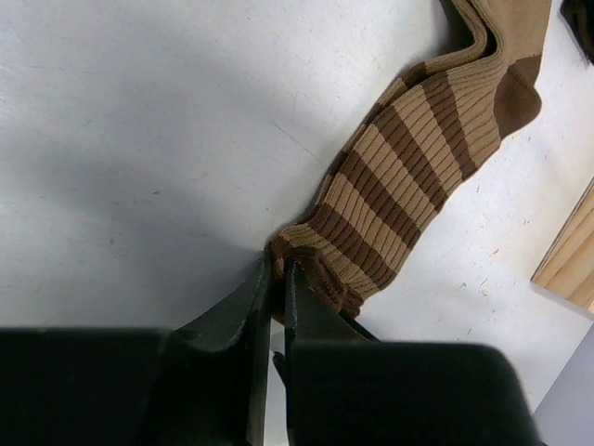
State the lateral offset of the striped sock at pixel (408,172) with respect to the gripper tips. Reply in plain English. Roughly 2.3 in right.
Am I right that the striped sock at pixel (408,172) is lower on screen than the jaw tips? No.
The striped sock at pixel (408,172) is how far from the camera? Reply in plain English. Roughly 6.8 in from the viewpoint.
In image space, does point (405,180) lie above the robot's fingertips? Yes.
